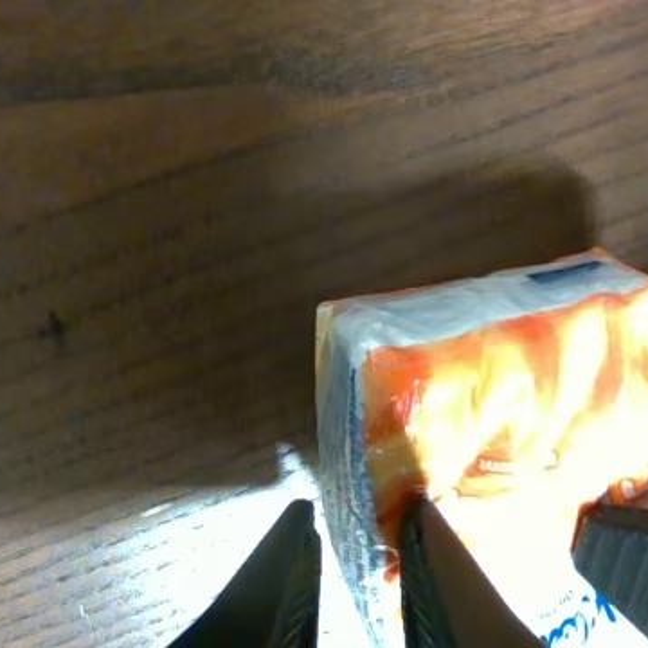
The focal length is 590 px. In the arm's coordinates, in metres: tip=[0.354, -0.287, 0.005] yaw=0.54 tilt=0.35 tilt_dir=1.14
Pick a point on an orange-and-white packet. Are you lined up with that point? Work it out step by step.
Orange-and-white packet: pixel (510, 396)
Spot straight below the gripper: (346, 531)
Gap right in the picture ≈ 0.021 m
Gap up in the picture ≈ 0.026 m
Picture right, in the arm's axes = (cos(yaw), sin(yaw)) = (cos(0.54), sin(0.54)) = (0.858, 0.514)
Picture up, in the arm's axes = (-sin(yaw), cos(yaw)) = (-0.514, 0.858)
Move = gap right * picture right + gap up * picture up = 0.021 * (0.858, 0.514) + 0.026 * (-0.514, 0.858) = (0.005, 0.033) m
Goal = tip + move = (0.354, -0.287) + (0.005, 0.033) = (0.359, -0.254) m
Distance to move = sqrt(0.005^2 + 0.033^2) = 0.033 m
Lined up (within 0.02 m)? 0.033 >= 0.02, so no
